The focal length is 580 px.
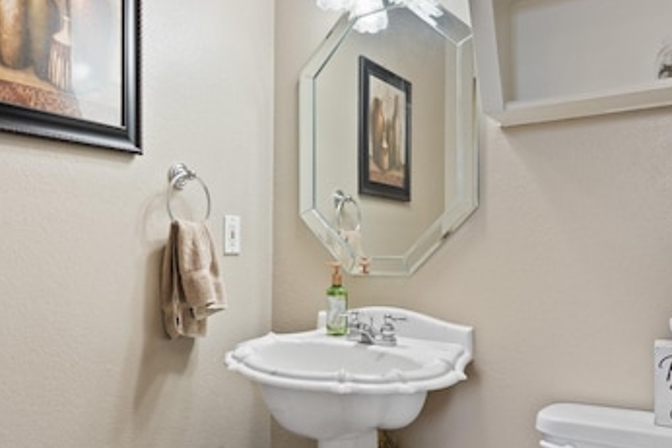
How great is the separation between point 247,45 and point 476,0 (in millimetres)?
751

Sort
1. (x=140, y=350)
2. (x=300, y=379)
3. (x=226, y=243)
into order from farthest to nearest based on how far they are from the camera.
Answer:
(x=226, y=243), (x=140, y=350), (x=300, y=379)

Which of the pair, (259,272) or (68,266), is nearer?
(68,266)

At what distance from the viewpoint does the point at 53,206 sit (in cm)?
129

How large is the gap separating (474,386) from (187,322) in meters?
0.79

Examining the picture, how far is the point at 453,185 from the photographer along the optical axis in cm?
161

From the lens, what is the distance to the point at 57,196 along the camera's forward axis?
4.27ft

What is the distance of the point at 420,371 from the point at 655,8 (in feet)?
3.18

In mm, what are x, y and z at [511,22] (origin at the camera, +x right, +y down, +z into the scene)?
(430, -499, 1555)

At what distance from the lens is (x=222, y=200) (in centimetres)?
175

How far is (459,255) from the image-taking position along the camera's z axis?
161 cm

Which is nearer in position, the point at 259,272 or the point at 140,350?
the point at 140,350

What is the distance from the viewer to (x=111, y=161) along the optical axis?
1.43m

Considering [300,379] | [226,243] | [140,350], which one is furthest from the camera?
[226,243]

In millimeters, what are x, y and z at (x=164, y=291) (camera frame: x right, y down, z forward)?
(-465, 184, 1516)

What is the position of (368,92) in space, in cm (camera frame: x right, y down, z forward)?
(9, -39, 179)

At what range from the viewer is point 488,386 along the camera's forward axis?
1557 mm

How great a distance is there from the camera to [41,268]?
126cm

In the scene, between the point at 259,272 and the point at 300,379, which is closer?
the point at 300,379

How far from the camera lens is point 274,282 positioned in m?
1.92

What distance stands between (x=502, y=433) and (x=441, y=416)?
0.54 feet

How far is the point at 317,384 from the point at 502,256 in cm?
62

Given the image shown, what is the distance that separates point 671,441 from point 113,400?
4.04ft
